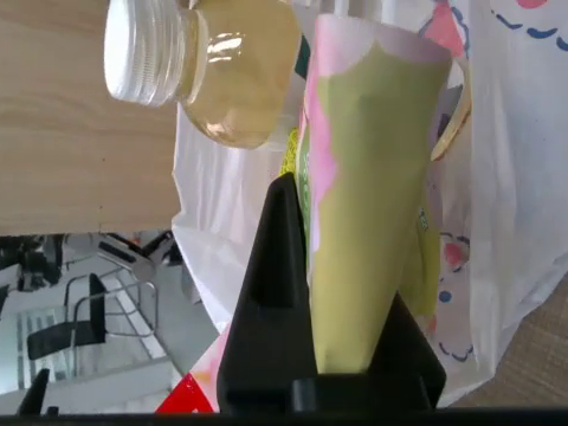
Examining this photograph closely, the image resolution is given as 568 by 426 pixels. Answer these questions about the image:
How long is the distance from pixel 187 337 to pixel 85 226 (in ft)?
7.260

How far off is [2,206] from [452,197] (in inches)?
19.19

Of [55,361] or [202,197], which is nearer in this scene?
[202,197]

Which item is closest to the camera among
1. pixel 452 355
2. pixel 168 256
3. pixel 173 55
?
pixel 173 55

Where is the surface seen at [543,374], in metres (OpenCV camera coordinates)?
(0.124, 0.077, 0.191)

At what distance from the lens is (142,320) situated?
129.32 inches

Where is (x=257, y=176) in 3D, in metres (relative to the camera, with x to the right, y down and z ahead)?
(-0.020, -0.027, 0.291)

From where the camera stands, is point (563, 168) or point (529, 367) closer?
point (563, 168)

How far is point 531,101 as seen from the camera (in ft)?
0.456

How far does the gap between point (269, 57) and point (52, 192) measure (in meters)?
0.441

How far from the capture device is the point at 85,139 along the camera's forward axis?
1.571 ft

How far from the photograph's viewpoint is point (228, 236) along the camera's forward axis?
11.08 inches

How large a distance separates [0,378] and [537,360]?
11.769 feet

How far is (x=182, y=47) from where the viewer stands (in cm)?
13.5

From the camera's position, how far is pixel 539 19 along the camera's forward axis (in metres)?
0.138

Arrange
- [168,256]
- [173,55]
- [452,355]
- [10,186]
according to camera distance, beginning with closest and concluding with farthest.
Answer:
[173,55] < [452,355] < [10,186] < [168,256]

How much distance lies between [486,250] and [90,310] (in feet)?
11.780

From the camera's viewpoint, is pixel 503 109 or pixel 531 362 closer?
pixel 503 109

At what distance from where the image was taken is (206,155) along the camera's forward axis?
0.272 m

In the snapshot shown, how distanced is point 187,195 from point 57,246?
133.4 cm

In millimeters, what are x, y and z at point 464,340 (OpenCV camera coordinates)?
(79, 56, 174)

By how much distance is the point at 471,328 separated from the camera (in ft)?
0.555

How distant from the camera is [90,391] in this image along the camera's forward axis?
249.3cm
